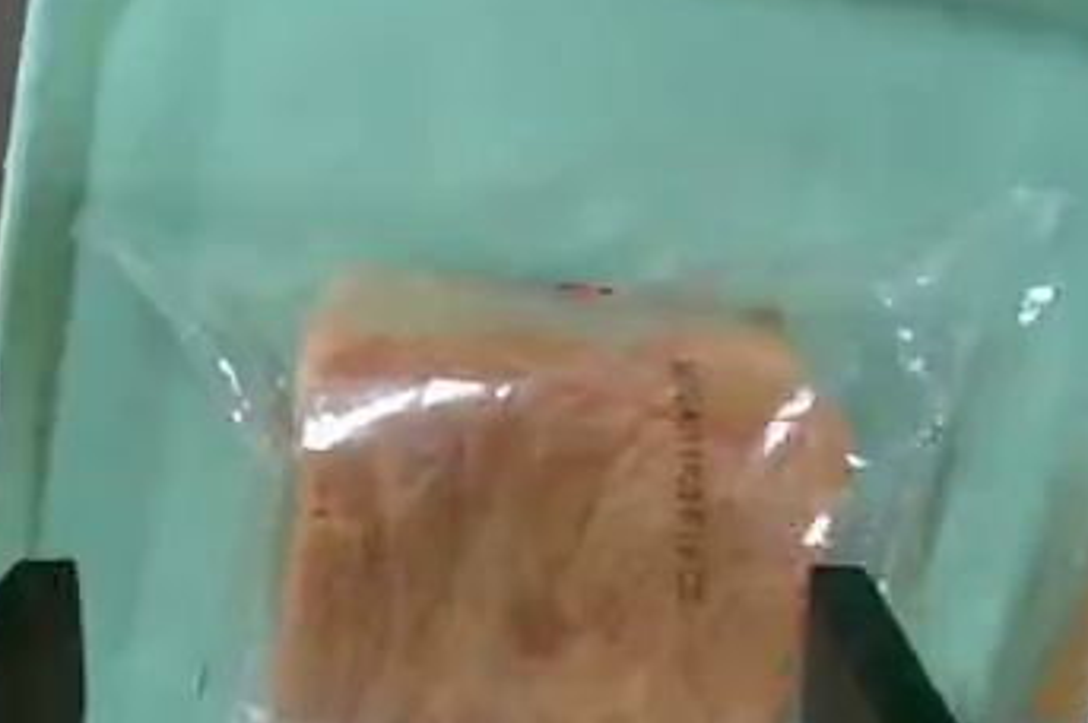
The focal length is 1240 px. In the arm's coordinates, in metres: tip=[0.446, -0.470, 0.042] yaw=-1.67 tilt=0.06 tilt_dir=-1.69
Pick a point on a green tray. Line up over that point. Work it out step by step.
Green tray: at (344, 23)
Where the gripper would land: (450, 584)
Gap right in the picture ≈ -0.015 m
Gap up in the picture ≈ 0.071 m
Picture right, in the arm's axes = (cos(yaw), sin(yaw)) = (cos(-1.67), sin(-1.67)) = (-0.099, -0.995)
Picture up, in the arm's axes = (-sin(yaw), cos(yaw)) = (0.995, -0.099)
Move = gap right · picture right + gap up · picture up = -0.015 · (-0.099, -0.995) + 0.071 · (0.995, -0.099) = (0.072, 0.008) m
New position = tip + move = (0.446, -0.470) + (0.072, 0.008) = (0.518, -0.462) m
Distance to move = √(0.072² + 0.008²) = 0.072 m
Lined up before the move (within 0.02 m)? 0.072 ≥ 0.02, so no
